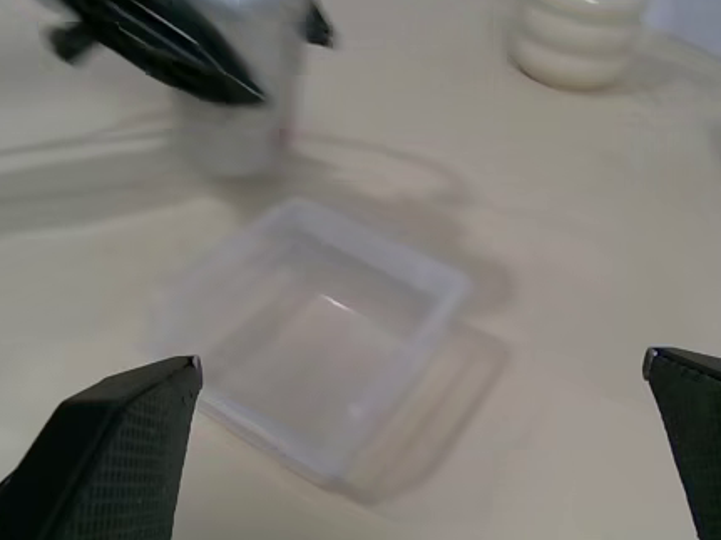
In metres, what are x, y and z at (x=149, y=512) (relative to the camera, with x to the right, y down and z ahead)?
(-0.026, 0.029, 0.079)

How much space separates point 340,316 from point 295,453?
0.086 m

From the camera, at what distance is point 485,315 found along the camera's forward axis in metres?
0.352

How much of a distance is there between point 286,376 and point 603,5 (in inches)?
16.22

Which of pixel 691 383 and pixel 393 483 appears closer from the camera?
pixel 691 383

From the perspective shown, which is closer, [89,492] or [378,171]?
[89,492]

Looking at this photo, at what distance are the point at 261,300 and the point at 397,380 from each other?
0.085 meters

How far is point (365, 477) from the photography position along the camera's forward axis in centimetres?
27.1

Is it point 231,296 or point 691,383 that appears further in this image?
point 231,296

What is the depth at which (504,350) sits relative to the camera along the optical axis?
0.335m

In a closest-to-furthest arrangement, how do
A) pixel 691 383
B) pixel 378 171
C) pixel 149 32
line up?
pixel 691 383
pixel 149 32
pixel 378 171

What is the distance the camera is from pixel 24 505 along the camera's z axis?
0.061 meters

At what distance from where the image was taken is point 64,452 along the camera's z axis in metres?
0.067

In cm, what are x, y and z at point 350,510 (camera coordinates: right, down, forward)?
(-0.4, 9.6, 25.9)

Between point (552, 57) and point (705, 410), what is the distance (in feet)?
1.759

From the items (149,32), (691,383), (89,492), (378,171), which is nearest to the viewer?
(89,492)

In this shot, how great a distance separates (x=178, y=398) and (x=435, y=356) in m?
0.242

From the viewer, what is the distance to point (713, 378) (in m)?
0.084

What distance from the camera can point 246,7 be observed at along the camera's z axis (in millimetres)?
260

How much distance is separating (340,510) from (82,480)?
20.9 centimetres

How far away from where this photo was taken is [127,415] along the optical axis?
0.245 feet

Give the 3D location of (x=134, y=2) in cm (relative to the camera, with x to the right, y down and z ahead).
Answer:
(-8.4, -9.9, 25.3)

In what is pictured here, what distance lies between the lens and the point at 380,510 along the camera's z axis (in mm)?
260
